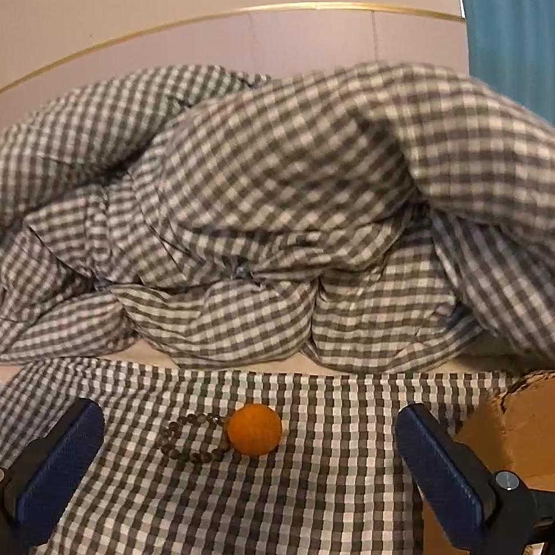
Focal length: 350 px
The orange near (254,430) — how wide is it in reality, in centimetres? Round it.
It's about 6 cm across.
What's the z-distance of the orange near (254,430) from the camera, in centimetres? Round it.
About 33 cm from the camera.
